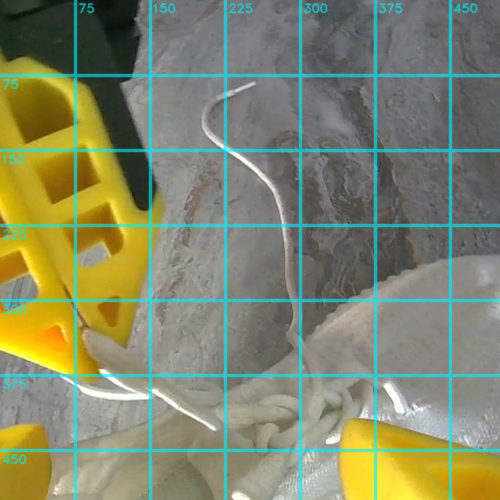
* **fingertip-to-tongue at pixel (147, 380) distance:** 0.7 in.
